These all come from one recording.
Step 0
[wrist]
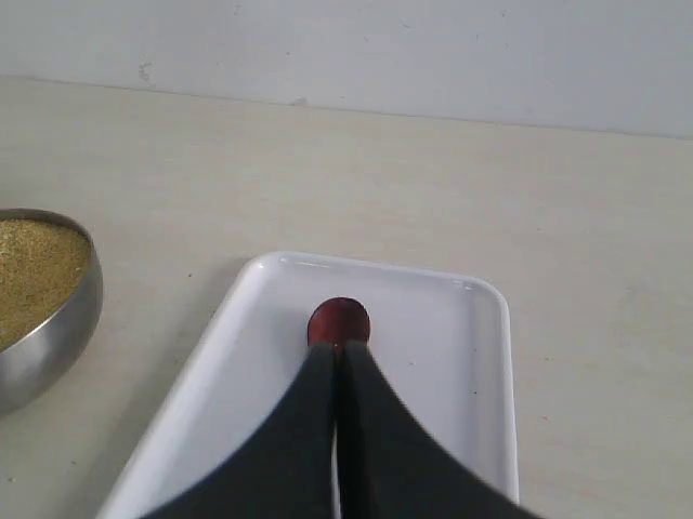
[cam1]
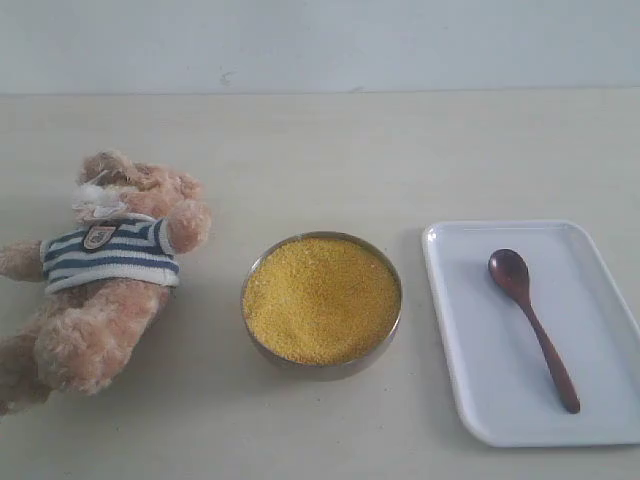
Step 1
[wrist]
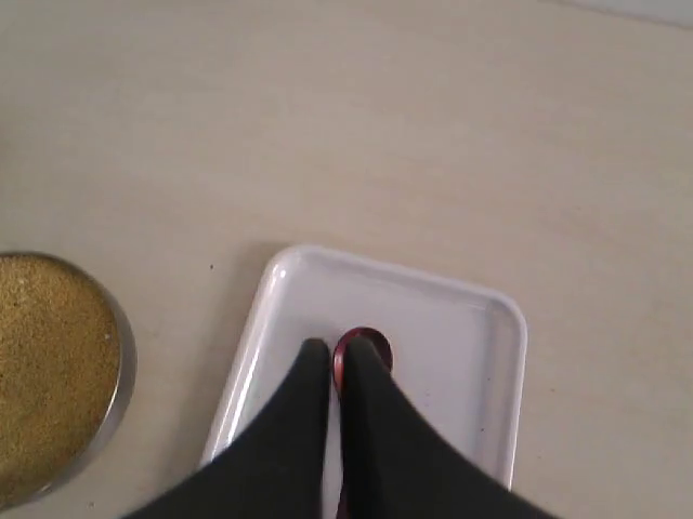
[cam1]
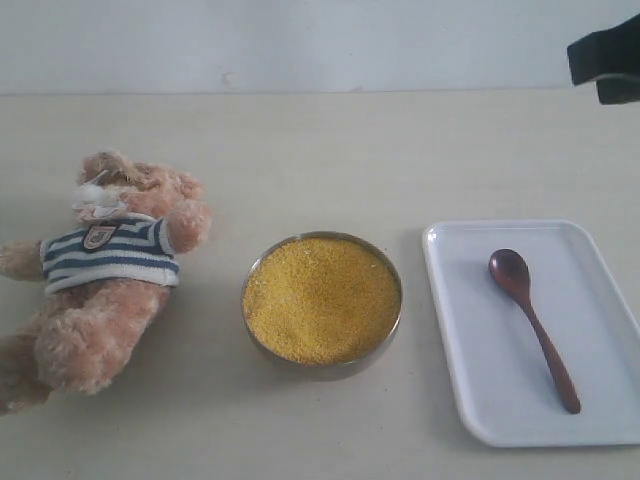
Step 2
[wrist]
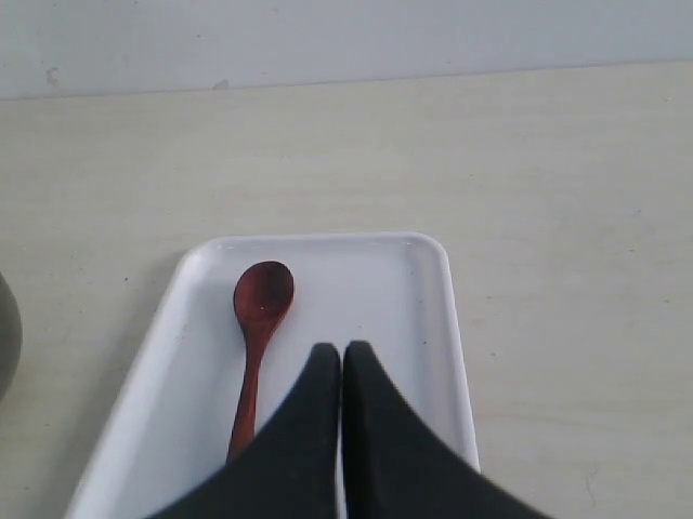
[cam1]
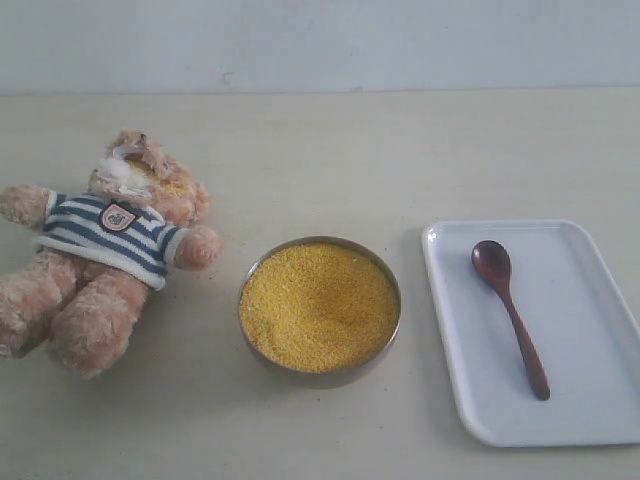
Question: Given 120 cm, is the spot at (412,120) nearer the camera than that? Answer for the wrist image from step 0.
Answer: Yes

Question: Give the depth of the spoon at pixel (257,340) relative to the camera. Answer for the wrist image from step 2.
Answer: 33.1 cm

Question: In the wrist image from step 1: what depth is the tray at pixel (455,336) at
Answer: 39.9 cm

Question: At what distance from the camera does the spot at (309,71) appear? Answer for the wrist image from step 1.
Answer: 50.4 cm

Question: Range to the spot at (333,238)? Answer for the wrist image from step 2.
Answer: 41.3 cm

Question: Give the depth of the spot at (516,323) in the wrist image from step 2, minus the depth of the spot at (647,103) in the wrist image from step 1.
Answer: -15.3 cm

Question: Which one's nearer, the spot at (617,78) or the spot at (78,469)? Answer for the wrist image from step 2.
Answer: The spot at (78,469)

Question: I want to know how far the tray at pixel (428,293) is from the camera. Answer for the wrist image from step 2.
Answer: 36.6 cm

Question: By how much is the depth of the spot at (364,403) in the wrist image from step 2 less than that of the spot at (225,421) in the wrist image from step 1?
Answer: 27.6 cm

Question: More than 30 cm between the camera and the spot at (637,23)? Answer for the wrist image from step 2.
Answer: Yes

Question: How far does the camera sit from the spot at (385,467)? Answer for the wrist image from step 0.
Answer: 7.0 cm

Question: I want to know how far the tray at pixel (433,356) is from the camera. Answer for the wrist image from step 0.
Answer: 35.1 cm

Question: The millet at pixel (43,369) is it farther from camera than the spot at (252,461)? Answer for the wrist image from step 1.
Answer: Yes

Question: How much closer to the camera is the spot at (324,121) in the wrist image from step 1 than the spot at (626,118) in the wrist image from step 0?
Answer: 14.6 cm

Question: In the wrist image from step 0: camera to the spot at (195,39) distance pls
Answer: 66.6 cm

